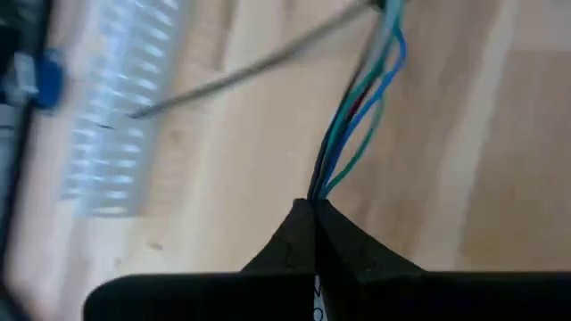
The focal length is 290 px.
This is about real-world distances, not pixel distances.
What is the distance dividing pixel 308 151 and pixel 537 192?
0.114 m

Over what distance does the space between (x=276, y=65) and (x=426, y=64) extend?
0.318 ft

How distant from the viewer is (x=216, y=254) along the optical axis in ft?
0.706

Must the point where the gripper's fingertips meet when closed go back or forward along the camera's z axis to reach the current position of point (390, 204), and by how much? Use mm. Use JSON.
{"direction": "forward", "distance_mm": 45}

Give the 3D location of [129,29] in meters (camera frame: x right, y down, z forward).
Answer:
(-0.124, -0.105, 0.224)

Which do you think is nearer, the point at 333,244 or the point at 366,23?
the point at 333,244

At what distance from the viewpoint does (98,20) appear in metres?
0.345

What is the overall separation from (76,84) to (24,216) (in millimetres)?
210

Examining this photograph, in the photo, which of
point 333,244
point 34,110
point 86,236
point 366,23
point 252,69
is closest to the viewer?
point 333,244

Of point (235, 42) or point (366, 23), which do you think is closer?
point (366, 23)

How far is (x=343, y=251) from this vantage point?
0.219 ft

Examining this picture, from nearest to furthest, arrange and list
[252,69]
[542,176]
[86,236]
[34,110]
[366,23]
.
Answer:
[542,176], [366,23], [252,69], [86,236], [34,110]

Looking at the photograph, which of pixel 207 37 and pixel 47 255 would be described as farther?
pixel 47 255

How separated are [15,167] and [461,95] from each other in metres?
0.565

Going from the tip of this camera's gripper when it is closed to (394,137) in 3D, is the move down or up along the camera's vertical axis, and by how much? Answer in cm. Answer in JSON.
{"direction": "up", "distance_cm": 3.3}

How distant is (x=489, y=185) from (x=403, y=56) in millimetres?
79

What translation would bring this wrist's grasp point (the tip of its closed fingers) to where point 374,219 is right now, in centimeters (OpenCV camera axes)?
(3.7, 1.2, 4.9)

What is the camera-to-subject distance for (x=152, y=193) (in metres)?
0.261

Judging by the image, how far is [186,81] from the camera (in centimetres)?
24.9

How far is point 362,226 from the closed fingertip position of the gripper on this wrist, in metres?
0.063

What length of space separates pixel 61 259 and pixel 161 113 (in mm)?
235

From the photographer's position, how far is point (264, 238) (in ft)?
0.638

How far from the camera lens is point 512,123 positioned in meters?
0.130

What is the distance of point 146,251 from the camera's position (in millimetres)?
257

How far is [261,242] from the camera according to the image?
19.5cm

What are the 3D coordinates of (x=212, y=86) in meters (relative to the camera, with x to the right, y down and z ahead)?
(-0.060, -0.062, 0.232)

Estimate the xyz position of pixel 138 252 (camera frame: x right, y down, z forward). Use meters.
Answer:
(-0.137, 0.082, 0.263)
